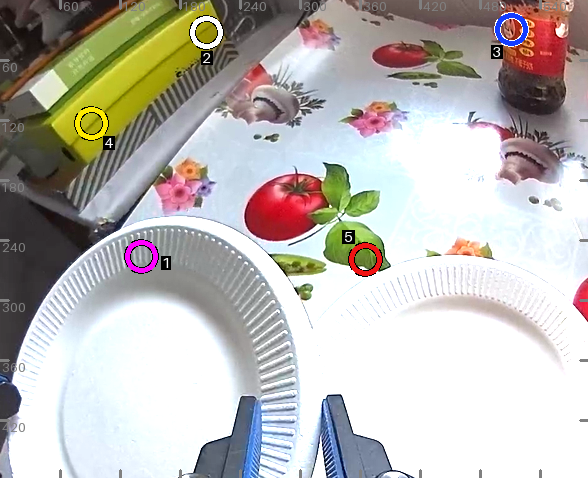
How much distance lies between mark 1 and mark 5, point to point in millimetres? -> Just about 139 millimeters.
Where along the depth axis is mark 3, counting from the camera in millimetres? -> Mark 3 sits about 248 millimeters away.
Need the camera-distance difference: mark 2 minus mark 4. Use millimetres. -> Mark 2 is farther by 88 millimeters.
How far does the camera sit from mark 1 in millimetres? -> The camera is 169 millimeters from mark 1.
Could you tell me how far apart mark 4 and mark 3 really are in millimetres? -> Roughly 430 millimeters.
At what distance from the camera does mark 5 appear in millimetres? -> Its depth is about 246 millimeters.
